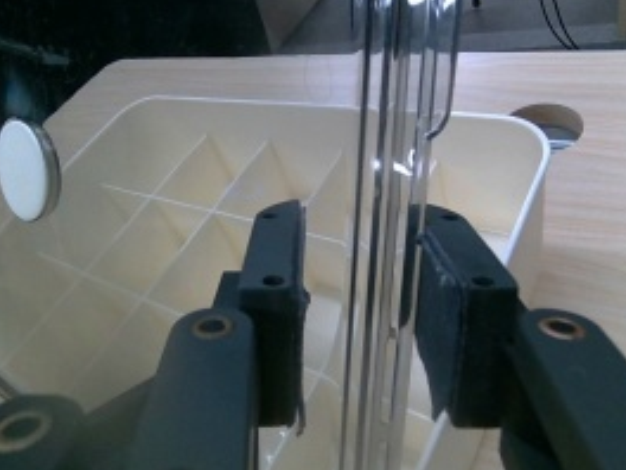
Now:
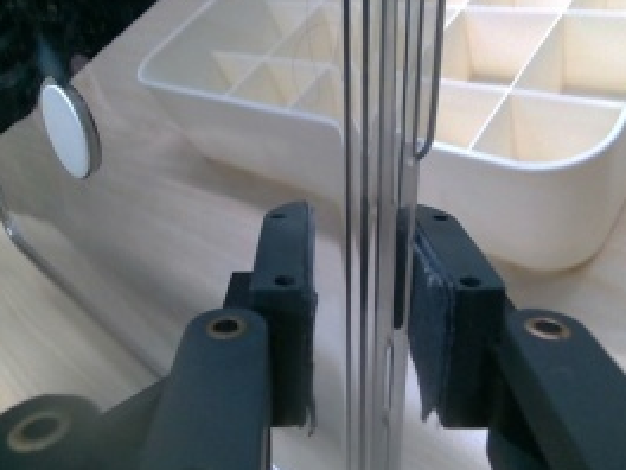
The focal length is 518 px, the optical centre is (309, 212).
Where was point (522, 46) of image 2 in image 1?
hidden
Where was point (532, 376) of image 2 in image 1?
on the gripper
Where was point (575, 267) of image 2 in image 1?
out of view
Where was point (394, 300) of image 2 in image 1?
moved
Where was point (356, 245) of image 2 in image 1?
moved
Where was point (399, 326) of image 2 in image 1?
moved
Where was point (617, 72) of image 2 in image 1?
hidden
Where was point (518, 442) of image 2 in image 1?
on the gripper
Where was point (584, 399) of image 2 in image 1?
on the gripper
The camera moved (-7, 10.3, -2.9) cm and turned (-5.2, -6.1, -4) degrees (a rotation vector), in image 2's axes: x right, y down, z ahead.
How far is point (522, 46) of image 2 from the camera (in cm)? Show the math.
Match in image 1: hidden, so can't triangulate
Depth by eye ≈ 29.1 cm
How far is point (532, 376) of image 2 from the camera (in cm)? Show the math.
Match in image 1: it moves with the camera, so can't triangulate
Depth by eye ≈ 6.2 cm
